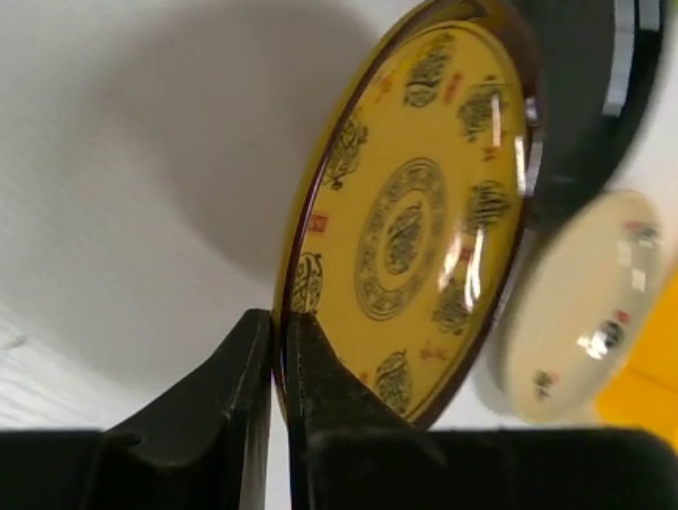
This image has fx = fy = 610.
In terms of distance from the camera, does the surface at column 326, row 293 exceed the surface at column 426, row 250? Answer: no
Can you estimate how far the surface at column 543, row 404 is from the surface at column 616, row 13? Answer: That's roughly 23.9 cm.
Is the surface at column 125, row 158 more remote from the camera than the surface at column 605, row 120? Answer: no
